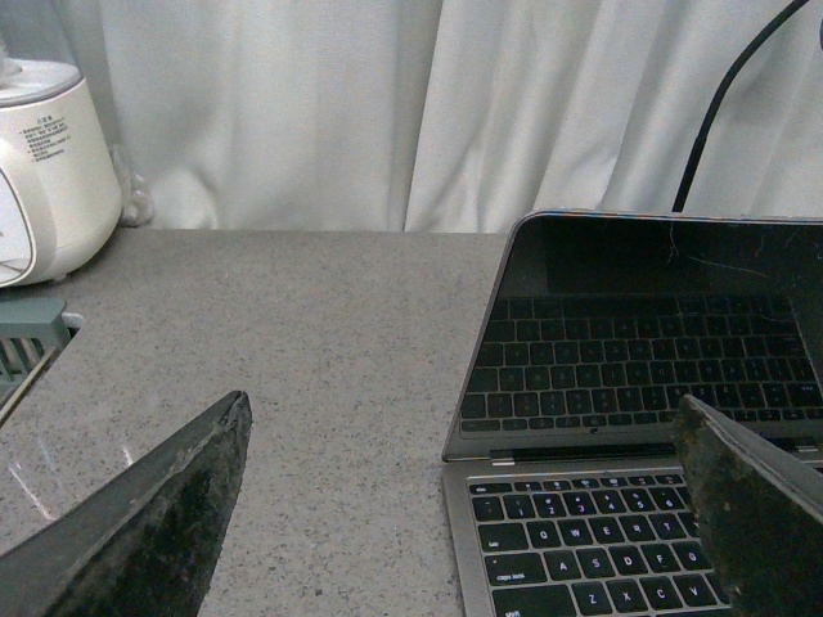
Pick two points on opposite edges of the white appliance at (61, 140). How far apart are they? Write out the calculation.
Physical size ≈ 21.3 cm
Edge pixels: (61, 63), (61, 278)
Size in pixels = 278 − 63 = 215 px
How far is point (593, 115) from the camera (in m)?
0.579
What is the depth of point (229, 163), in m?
0.606
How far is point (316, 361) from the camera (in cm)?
42.9
